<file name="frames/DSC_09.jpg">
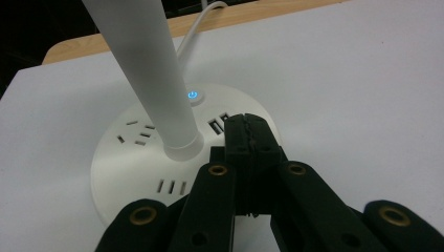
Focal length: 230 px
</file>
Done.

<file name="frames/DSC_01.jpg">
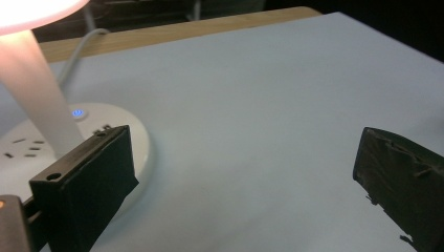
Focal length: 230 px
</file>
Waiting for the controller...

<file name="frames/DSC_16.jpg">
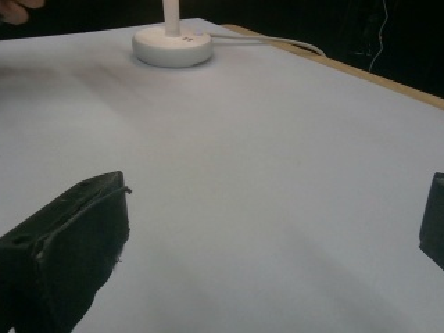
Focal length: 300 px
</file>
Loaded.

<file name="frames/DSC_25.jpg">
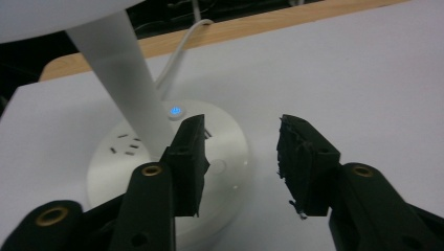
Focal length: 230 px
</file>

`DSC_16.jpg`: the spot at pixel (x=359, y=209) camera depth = 224 mm.
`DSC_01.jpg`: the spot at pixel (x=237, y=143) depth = 243 mm.
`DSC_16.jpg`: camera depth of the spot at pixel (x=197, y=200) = 228 mm.
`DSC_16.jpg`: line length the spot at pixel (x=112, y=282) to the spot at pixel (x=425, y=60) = 1828 mm.
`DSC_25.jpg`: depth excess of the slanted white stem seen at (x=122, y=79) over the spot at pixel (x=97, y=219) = 39 mm.
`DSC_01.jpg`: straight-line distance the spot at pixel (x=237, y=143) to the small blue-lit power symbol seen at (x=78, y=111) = 154 mm.
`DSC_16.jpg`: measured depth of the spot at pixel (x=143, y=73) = 412 mm.
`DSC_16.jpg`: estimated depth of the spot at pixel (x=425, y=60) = 1485 mm.
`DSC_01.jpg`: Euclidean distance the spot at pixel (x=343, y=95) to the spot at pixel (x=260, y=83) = 123 mm.
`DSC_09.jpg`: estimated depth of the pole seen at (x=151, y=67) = 87 mm.
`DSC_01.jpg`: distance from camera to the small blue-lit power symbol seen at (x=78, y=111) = 203 mm.
